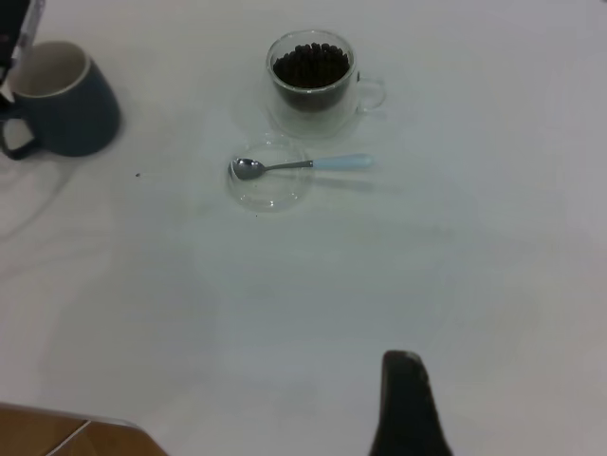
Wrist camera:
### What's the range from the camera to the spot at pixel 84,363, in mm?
489 millimeters, roughly.

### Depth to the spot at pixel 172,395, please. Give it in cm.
Roughly 47.1 centimeters from the viewpoint.

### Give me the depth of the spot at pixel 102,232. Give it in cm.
Approximately 55.5 centimeters.

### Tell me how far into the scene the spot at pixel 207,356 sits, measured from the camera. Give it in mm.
It's 487 millimeters away.

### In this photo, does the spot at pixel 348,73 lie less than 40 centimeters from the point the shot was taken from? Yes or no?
No

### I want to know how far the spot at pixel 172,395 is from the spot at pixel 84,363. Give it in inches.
Estimated: 3.2 inches.

